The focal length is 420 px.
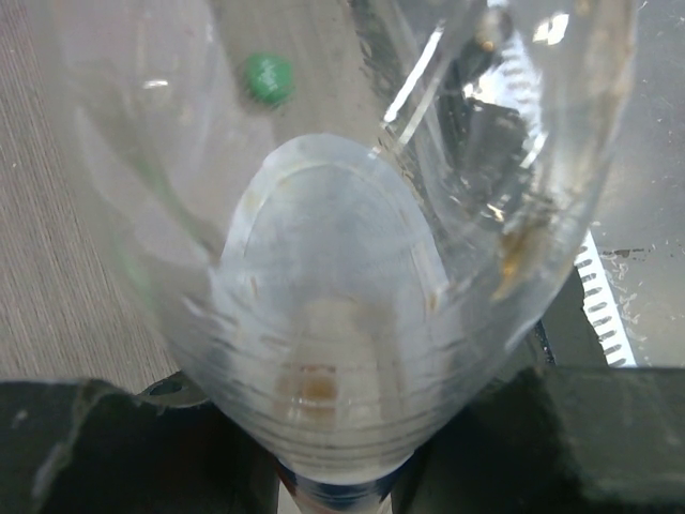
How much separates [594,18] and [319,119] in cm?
24.2

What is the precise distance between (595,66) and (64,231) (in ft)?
1.294

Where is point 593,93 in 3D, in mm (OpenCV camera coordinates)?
(194, -129, 323)

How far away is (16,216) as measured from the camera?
0.239m

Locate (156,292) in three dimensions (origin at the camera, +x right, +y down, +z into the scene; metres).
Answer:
(-0.108, 0.019, 0.242)

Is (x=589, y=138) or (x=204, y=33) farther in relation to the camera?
(x=589, y=138)

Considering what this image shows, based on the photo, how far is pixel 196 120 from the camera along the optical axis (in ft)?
0.905

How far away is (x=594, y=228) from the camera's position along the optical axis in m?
0.317

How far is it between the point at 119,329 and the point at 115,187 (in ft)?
0.301

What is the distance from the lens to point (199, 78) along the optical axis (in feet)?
0.893

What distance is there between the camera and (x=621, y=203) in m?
0.324

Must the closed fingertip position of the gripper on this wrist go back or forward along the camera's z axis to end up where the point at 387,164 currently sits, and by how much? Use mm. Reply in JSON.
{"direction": "forward", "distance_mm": 136}

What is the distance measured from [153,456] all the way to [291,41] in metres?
0.297

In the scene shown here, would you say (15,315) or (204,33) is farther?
(204,33)

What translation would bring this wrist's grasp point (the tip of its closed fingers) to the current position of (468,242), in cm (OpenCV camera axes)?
(8.8, -3.0, 13.5)

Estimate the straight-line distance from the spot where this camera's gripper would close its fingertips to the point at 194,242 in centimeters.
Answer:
14.7

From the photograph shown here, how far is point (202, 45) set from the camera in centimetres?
27.0

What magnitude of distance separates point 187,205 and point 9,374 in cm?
13.6

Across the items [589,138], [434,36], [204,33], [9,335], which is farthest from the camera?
[589,138]

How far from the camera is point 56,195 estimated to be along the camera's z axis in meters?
0.245

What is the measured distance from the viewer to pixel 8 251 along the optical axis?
237mm

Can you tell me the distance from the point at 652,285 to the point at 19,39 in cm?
46.5

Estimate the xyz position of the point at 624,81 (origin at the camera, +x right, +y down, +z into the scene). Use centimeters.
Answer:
(22.7, -14.3, 33.5)

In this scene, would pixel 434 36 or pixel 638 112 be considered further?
pixel 638 112

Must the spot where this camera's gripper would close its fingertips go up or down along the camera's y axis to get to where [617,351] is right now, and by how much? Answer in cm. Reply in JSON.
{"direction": "down", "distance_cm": 5.1}

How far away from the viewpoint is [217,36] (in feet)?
0.887

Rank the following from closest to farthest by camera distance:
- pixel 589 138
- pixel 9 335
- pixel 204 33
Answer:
pixel 9 335
pixel 204 33
pixel 589 138
